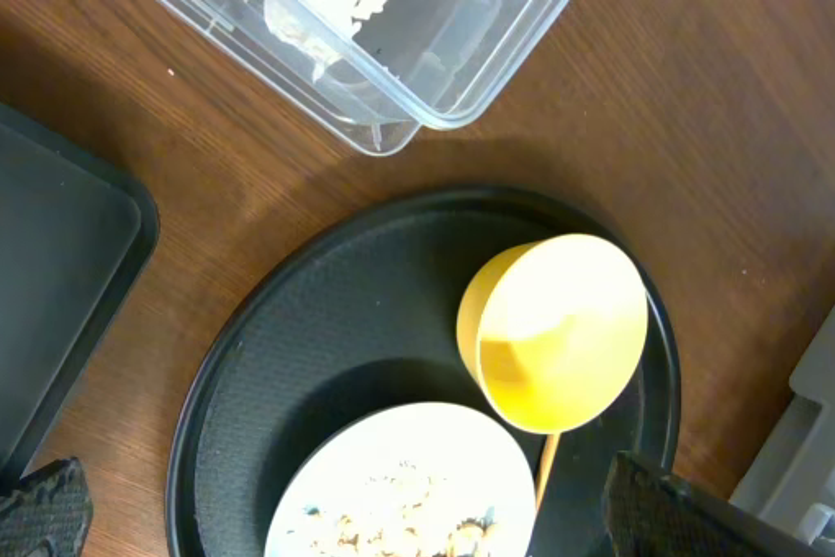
How far does the hand need to go straight ahead to be even with the round black tray at (334,349), in metres? Round it.
0.20

sideways move needed to align with the round black tray at (334,349), in metres? Round it. Use signs: + is right.
-0.01

